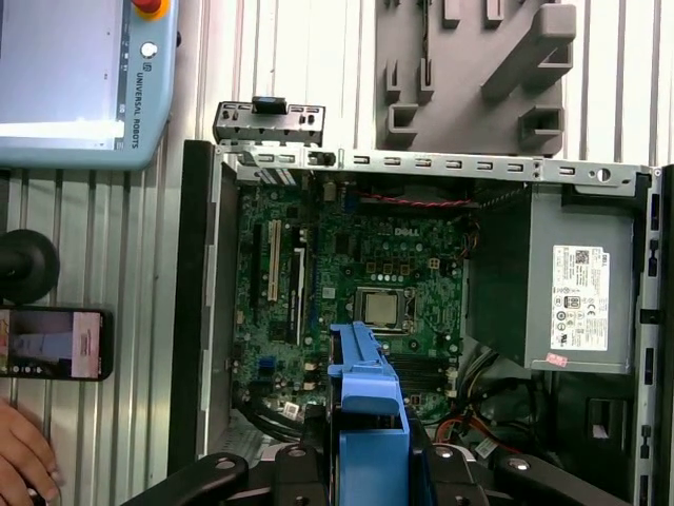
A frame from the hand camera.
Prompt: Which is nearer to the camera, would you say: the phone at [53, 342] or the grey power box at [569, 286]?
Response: The grey power box is in front.

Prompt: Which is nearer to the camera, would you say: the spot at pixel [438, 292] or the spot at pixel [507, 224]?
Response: The spot at pixel [507, 224] is in front.

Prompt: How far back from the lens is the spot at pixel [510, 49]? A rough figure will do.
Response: 18 inches from the camera.

